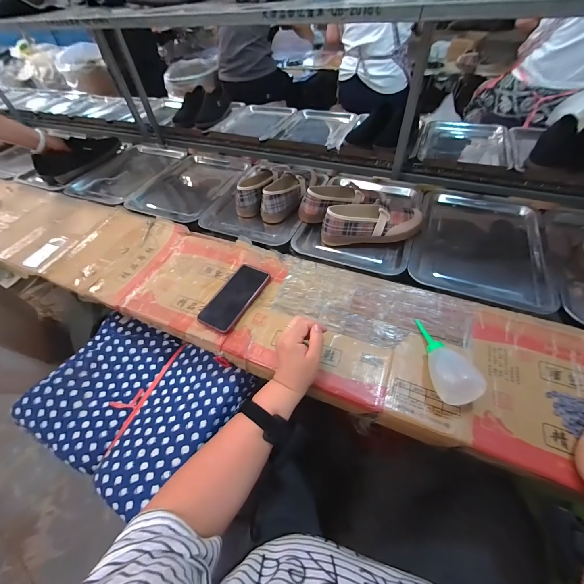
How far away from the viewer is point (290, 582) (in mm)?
242

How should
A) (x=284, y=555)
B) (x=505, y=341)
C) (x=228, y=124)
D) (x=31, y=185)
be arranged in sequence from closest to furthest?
(x=284, y=555) → (x=505, y=341) → (x=31, y=185) → (x=228, y=124)

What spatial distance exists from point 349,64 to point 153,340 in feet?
5.87

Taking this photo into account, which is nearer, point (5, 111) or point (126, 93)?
point (126, 93)

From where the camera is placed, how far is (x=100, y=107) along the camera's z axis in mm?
1736

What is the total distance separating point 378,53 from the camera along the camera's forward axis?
142.7 cm

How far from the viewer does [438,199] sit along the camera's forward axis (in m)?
0.74

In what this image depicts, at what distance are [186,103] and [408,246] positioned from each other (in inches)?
49.24

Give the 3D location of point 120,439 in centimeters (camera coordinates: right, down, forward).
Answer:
(-31.9, 27.5, 50.0)

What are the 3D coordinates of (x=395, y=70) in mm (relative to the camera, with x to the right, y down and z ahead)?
(553, -1182, 1439)

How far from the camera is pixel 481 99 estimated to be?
5.387 ft

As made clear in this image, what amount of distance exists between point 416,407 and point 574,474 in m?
0.20

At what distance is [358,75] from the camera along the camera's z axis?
1.51 meters

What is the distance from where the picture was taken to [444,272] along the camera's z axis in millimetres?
607

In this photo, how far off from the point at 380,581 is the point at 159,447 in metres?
0.37

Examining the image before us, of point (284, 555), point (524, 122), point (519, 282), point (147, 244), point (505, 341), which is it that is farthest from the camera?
point (524, 122)

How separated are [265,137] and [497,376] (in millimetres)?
1087

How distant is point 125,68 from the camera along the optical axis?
3.303 feet

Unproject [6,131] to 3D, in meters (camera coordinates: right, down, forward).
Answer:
(-0.870, -0.488, 0.821)

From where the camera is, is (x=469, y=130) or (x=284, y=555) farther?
(x=469, y=130)

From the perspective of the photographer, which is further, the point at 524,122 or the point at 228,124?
the point at 524,122

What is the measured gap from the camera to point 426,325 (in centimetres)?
50.1

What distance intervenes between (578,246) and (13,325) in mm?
1782
